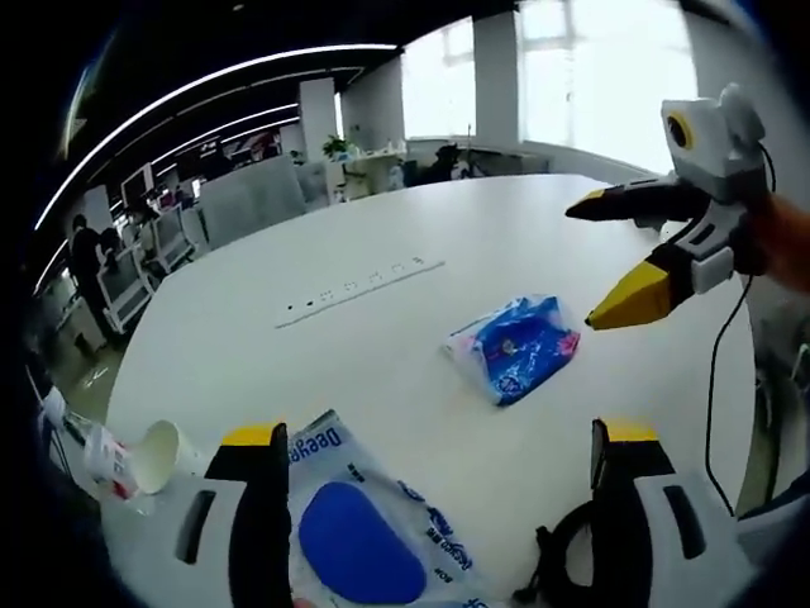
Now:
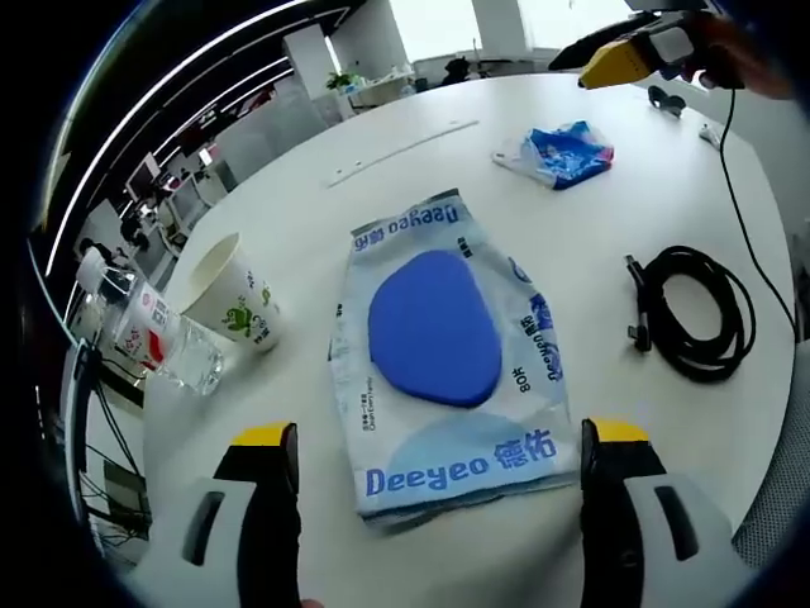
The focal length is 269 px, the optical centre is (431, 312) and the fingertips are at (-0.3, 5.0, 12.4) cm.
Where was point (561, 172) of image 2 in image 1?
[509, 384]
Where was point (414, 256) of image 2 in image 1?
[317, 490]
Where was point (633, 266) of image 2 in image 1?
[539, 539]
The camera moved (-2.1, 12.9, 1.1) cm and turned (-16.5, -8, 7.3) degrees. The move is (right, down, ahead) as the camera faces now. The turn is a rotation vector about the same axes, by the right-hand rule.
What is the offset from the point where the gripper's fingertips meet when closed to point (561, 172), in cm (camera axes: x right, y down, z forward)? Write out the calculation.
Match in image 1: (509, 384)
Lens distortion: too large to triangulate
Depth: about 22.6 cm
Right of the camera: about 13.4 cm
Down from the camera: about -14.4 cm
From the fingertips = (right, down, depth) - fingertips = (13.4, -14.4, 22.6) - (-0.3, 5.0, 12.4) = (13.7, -19.4, 10.2) cm
Would closing now pinch that exact spot? no
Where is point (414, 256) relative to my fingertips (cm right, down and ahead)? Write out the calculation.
Match in image 1: (317, 490)
Lens distortion: too large to triangulate
Depth: about 19.6 cm
Right of the camera = (x - centre x) * depth / focal length = (414 - 431) * 19.6 / 269 = -1.2 cm
Down from the camera = (y - centre y) * depth / focal length = (256 - 312) * 19.6 / 269 = -4.1 cm
From the fingertips = (right, down, depth) - fingertips = (-1.2, -4.1, 19.6) - (-0.3, 5.0, 12.4) = (-0.9, -9.1, 7.2) cm
Would closing now pinch that exact spot? no
